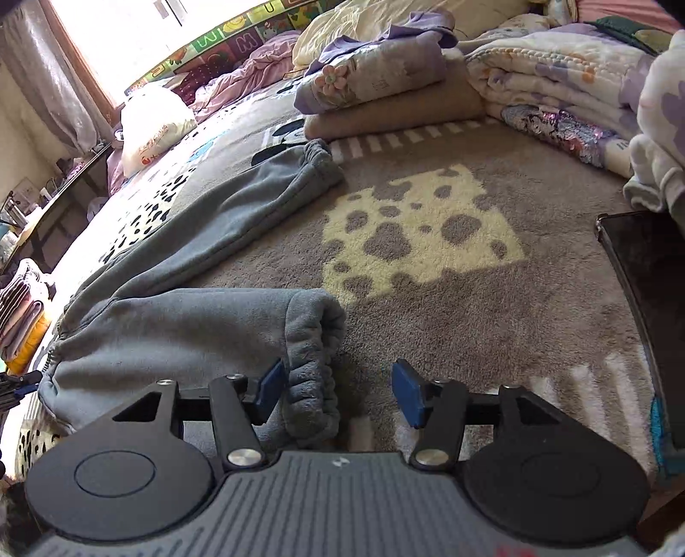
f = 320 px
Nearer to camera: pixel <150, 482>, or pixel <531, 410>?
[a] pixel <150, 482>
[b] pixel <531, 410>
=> a
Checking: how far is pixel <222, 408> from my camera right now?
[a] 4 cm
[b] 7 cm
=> b
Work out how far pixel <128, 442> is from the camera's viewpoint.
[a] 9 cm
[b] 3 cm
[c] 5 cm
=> c
